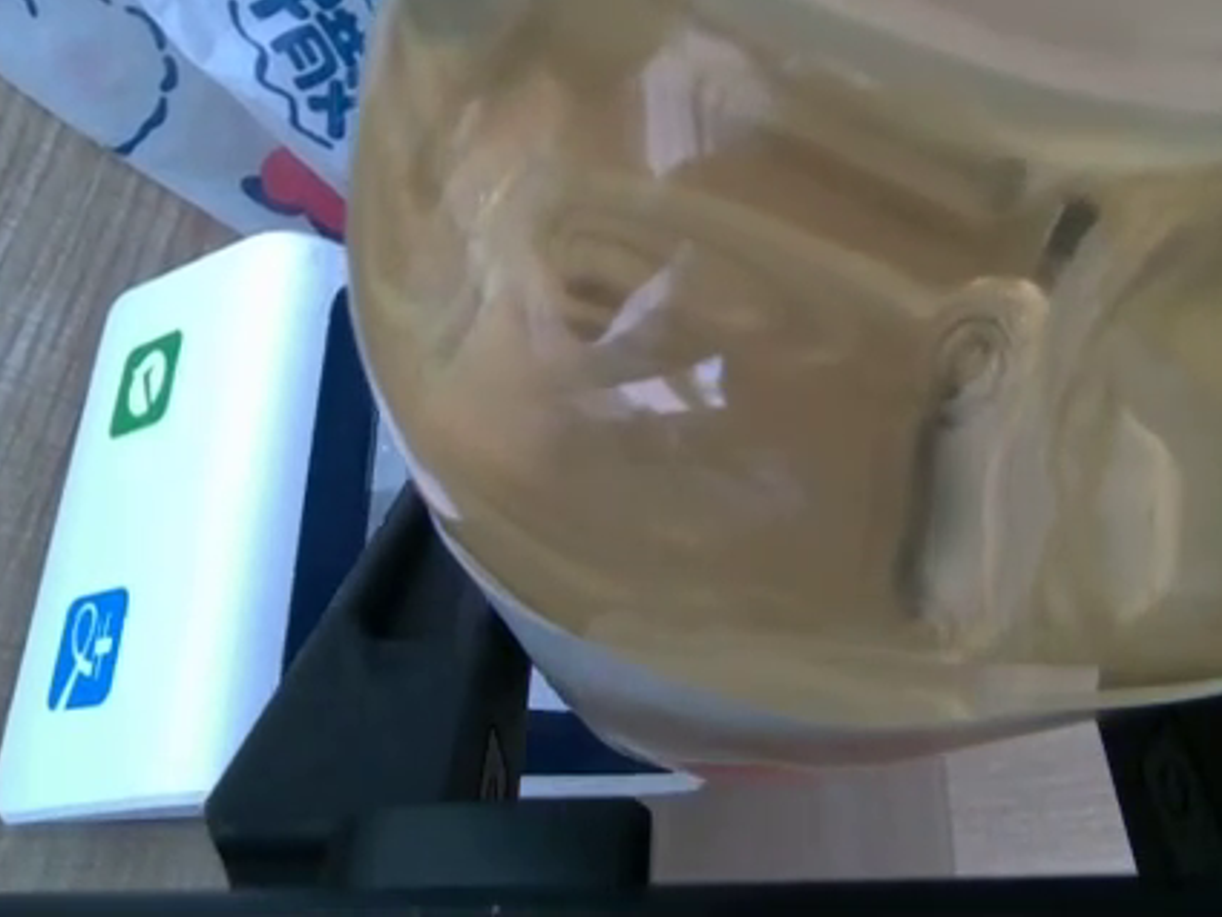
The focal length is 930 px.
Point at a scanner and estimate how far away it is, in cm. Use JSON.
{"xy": [173, 573], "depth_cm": 13.4}
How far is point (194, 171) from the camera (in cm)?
19.5
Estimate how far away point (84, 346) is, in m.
0.17
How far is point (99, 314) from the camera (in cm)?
17.6
